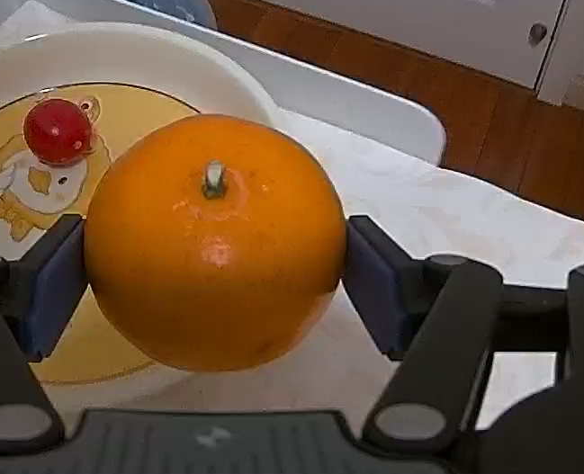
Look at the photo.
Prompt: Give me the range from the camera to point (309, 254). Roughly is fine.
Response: roughly 13cm

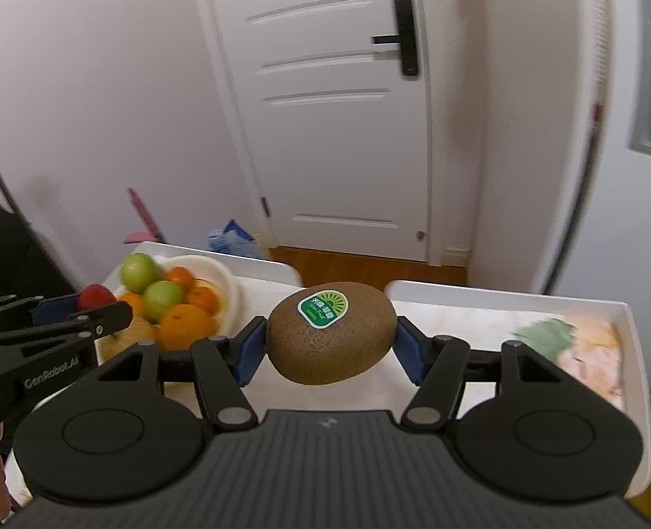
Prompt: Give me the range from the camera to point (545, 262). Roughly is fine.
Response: roughly 32cm

